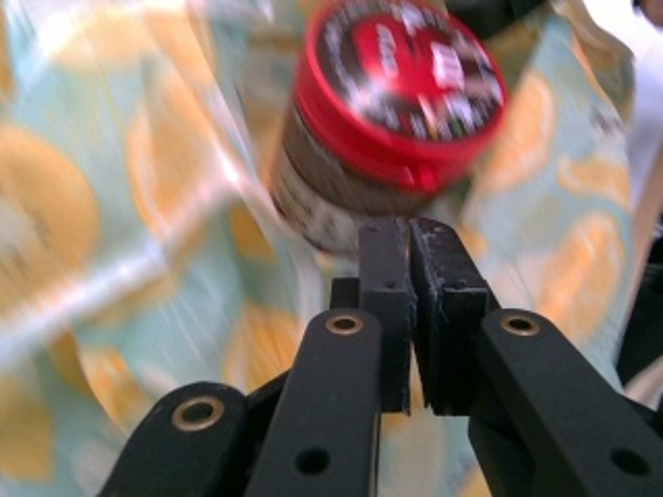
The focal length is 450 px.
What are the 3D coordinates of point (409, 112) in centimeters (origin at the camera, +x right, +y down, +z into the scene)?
(2.1, -3.7, 12.0)

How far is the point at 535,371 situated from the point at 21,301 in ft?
0.450

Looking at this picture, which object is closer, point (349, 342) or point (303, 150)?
point (349, 342)

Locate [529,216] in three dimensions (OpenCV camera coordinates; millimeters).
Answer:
(65, -11, 144)

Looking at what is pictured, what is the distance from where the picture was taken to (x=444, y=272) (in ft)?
0.269

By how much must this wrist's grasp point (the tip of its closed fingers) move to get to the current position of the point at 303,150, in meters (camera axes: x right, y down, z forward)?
(-0.025, -0.032, 0.027)

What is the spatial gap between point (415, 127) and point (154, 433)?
9.4 centimetres

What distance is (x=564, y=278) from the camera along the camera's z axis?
0.460ft

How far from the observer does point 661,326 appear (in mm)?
296

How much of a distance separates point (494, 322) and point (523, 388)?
0.016 metres

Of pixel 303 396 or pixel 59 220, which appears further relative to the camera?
pixel 59 220

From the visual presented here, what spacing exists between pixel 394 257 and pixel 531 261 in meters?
0.073

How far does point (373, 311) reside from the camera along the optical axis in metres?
0.080

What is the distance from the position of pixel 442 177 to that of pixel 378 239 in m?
0.042

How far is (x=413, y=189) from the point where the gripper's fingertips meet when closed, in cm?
2.8

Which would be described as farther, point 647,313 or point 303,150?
point 647,313

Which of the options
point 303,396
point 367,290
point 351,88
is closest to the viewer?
point 303,396

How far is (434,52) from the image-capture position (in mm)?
132

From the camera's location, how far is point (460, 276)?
0.262 feet

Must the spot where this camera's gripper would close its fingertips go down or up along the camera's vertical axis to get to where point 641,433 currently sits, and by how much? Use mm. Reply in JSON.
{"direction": "down", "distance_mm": 19}

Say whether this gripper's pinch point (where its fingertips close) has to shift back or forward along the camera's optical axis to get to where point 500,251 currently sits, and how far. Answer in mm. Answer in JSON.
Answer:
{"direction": "forward", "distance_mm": 29}

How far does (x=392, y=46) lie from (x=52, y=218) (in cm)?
10.8

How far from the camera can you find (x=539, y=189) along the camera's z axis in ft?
0.483

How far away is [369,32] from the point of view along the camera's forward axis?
129mm

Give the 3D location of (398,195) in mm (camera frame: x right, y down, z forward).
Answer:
(20, -16, 133)

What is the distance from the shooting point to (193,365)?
134mm

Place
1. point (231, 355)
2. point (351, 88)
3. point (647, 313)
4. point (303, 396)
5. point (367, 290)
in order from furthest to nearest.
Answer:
1. point (647, 313)
2. point (231, 355)
3. point (351, 88)
4. point (367, 290)
5. point (303, 396)
